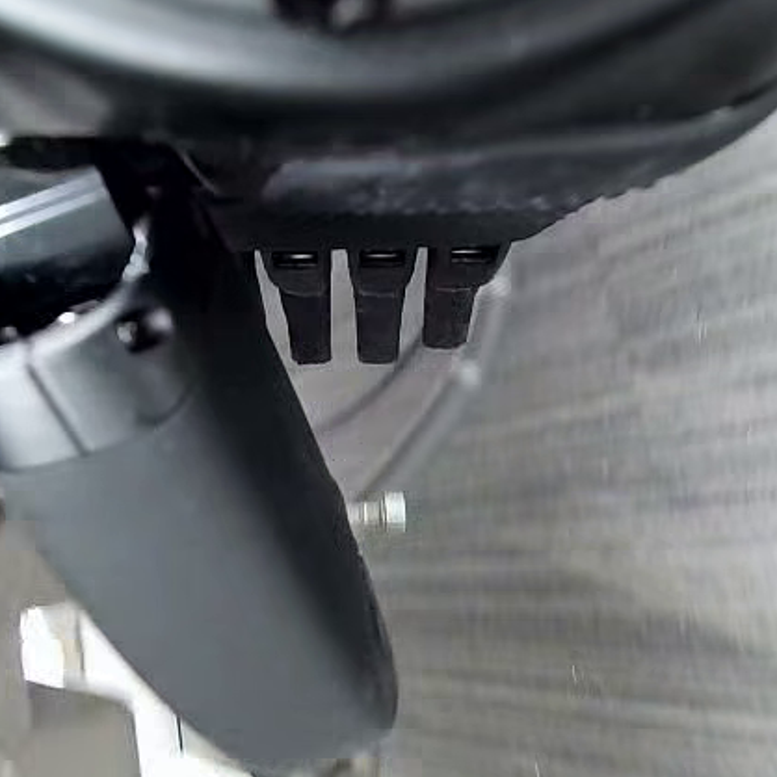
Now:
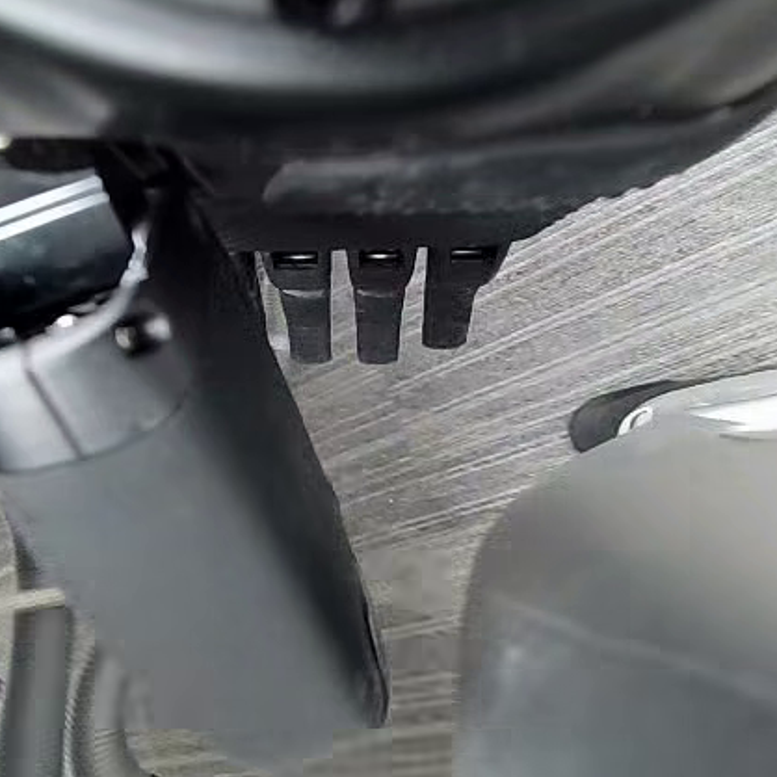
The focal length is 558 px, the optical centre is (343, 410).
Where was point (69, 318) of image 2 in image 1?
on the gripper
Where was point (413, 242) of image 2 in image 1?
on the gripper
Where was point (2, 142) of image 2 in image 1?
on the gripper
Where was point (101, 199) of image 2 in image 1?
on the gripper
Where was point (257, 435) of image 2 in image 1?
on the gripper
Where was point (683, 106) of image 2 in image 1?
on the gripper
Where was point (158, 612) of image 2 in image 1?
on the gripper
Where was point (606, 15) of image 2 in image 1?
on the gripper
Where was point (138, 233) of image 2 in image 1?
on the gripper
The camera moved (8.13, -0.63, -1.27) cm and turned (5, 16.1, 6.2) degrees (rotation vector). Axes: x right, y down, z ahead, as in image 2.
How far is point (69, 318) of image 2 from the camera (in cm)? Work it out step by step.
Same point in image 1: it moves with the camera, so can't triangulate
Estimated depth ~ 4.6 cm
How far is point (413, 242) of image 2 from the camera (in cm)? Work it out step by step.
Same point in image 1: it moves with the camera, so can't triangulate
Estimated depth ~ 10.4 cm
